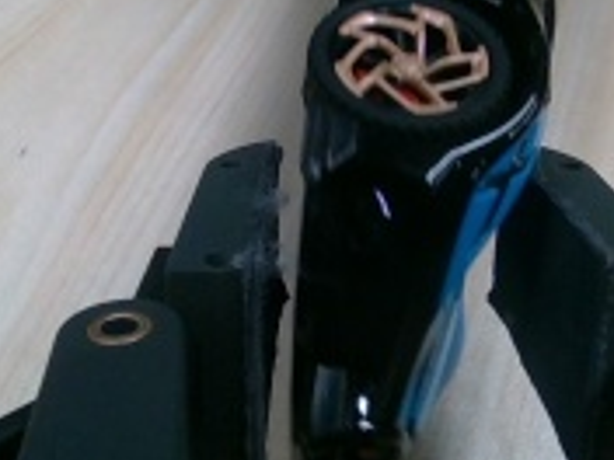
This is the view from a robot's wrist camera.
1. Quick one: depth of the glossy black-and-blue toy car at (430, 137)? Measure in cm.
7.6 centimetres.
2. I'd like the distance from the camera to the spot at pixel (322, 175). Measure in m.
0.080 metres.
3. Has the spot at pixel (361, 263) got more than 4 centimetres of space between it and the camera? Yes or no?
Yes.
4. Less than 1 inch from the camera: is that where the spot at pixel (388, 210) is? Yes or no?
No.
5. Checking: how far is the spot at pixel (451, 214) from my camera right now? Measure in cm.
7.8 centimetres.
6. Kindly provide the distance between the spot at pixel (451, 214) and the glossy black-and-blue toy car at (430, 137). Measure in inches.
0.3 inches.
